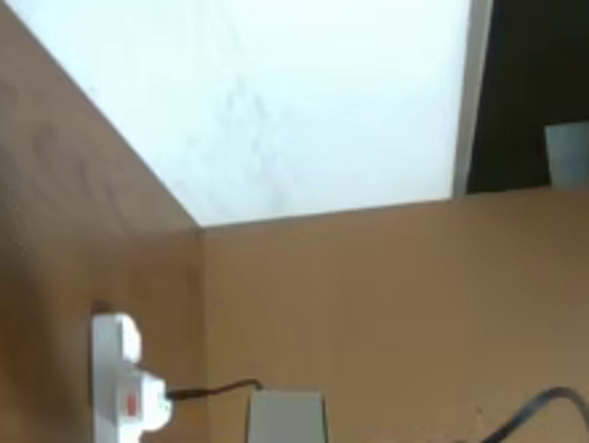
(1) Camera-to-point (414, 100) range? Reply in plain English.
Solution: The estimated depth of point (414, 100) from the camera is 926 millimeters.
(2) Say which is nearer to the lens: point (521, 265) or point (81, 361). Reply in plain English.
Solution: In the comparison between point (521, 265) and point (81, 361), the closer to the camera is point (81, 361).
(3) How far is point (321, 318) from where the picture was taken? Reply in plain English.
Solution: In this image, the depth of point (321, 318) is roughly 1179 millimeters.
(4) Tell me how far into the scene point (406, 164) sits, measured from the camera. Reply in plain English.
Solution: In camera coordinates, point (406, 164) has a depth of 1090 millimeters.
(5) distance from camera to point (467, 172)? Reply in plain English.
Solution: Looking through the camera, point (467, 172) is about 1151 millimeters away.
